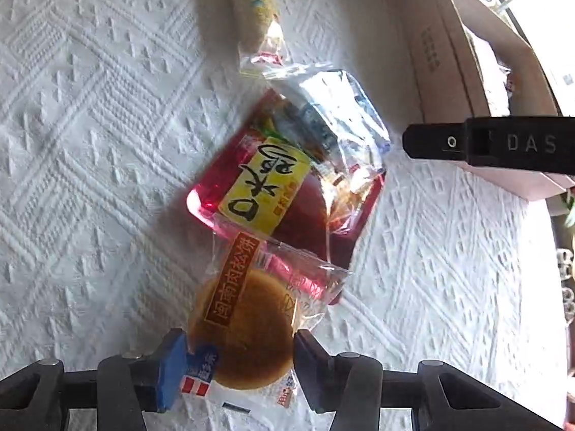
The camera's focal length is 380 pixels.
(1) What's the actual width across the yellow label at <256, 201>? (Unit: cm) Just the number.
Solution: 3.2
